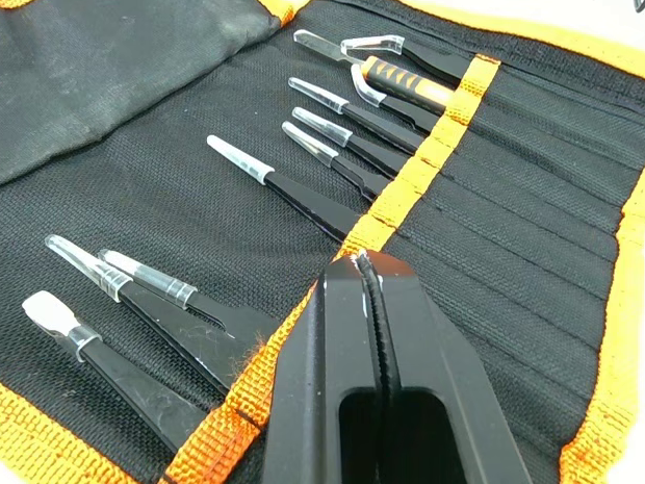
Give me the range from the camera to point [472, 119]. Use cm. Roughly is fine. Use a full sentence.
Point [472, 119] lies at roughly 15 centimeters from the camera.

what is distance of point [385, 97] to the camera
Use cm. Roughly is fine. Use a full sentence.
The z-distance from the camera to point [385, 97] is 16 centimeters.

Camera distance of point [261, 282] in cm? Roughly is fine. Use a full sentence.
In this image, the depth of point [261, 282] is roughly 11 centimeters.

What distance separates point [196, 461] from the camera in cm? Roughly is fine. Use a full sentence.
Point [196, 461] has a depth from the camera of 8 centimeters.

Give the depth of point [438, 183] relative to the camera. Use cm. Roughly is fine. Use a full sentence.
Point [438, 183] sits 13 centimeters from the camera.

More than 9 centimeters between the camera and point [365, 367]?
no

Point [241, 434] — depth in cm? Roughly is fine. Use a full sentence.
Point [241, 434] appears at a camera distance of 8 centimeters.

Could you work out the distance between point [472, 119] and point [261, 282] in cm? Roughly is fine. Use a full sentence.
Taking depth into account, point [472, 119] and point [261, 282] are 10 centimeters apart.

